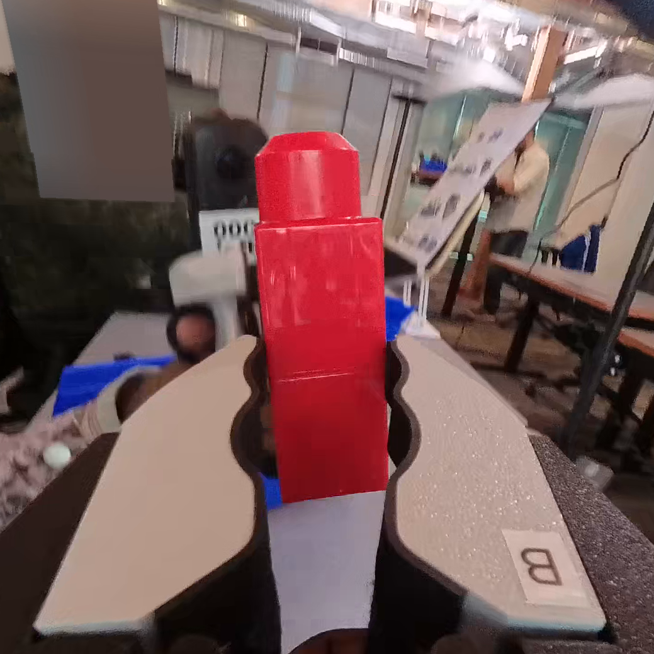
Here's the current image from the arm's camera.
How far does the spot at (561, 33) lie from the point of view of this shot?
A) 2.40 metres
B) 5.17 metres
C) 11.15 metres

B

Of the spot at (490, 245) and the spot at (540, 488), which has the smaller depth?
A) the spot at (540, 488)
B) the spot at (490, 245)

A

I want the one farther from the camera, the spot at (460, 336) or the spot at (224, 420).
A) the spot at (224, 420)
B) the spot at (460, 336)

B

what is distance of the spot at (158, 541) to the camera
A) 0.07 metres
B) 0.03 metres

A

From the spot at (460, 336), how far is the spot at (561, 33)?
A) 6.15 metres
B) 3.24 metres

B

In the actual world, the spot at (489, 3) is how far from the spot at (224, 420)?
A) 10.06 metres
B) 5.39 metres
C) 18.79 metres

B

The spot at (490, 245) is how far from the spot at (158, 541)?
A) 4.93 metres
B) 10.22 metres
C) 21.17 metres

A

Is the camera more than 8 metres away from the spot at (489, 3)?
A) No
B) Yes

A

